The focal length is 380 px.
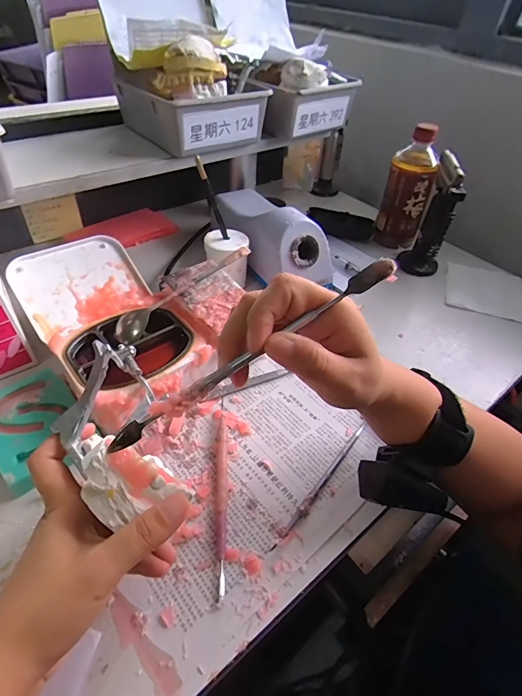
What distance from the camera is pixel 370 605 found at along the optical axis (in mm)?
351

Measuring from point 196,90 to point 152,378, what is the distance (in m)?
0.362

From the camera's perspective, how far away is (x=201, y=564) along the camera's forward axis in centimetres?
28.1

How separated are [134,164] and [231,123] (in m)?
0.136

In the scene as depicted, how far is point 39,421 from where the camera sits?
13.24 inches

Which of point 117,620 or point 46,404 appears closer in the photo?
point 117,620

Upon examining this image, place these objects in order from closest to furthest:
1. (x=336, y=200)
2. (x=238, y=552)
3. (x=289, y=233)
(x=238, y=552), (x=289, y=233), (x=336, y=200)

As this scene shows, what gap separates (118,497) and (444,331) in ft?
1.441

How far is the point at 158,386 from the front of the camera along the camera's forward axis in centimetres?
33.8

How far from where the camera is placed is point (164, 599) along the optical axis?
264mm

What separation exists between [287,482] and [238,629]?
0.111 meters

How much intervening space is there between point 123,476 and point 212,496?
0.373 ft

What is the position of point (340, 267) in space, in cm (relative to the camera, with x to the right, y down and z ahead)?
(11.8, -12.0, 57.0)

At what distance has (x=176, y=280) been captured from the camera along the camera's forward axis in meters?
0.411

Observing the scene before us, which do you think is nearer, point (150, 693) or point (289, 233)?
point (150, 693)

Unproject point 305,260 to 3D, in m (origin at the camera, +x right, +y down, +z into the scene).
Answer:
(0.057, -0.112, 0.487)

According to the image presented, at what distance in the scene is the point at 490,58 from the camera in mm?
759

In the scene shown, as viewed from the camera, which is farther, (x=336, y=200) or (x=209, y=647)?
(x=336, y=200)

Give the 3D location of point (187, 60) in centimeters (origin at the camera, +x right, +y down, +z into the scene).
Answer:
(-8.4, -33.2, 44.0)

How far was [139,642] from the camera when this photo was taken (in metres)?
0.246

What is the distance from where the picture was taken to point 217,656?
245mm

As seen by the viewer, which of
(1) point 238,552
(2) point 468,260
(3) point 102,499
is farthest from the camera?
(2) point 468,260

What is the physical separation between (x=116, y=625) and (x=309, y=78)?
0.643 m
